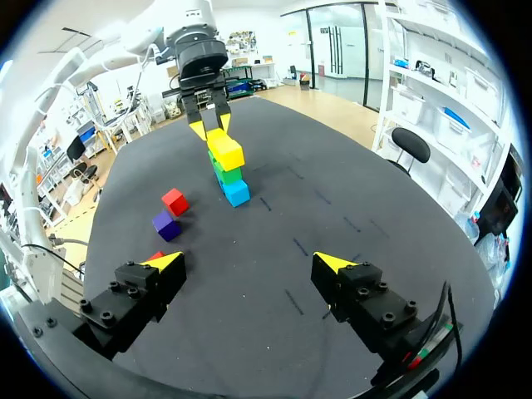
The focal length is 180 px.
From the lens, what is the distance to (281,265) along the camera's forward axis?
0.198 m

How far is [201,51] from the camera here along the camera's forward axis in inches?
6.46

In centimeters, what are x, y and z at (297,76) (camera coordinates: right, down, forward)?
(117.6, -325.8, 397.0)

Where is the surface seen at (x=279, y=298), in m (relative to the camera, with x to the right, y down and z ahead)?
(0.028, 0.117, 0.168)

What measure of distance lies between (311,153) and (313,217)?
171mm

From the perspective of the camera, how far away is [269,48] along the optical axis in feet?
11.289

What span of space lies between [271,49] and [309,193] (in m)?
4.994

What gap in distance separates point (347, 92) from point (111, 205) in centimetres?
410.5

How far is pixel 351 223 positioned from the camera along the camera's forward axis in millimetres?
223

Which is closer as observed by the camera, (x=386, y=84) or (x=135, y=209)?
(x=135, y=209)

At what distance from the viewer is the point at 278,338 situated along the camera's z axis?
13.5 cm

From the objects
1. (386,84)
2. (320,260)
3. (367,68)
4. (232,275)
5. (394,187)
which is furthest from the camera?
(367,68)

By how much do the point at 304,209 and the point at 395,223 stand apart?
156mm

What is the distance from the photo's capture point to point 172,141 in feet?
1.638

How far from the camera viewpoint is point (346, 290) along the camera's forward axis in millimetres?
61

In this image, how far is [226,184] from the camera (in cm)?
26.4

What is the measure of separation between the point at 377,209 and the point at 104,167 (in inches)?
141.11

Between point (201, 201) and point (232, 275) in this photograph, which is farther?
point (201, 201)

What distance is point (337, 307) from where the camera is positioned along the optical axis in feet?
0.212

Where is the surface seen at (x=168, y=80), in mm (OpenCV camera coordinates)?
(-1843, -2452, 2880)

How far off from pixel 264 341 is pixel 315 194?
22.5cm

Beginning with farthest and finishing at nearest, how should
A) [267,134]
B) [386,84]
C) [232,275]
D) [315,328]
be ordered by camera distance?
[386,84]
[267,134]
[232,275]
[315,328]

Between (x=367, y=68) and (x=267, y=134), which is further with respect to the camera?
(x=367, y=68)
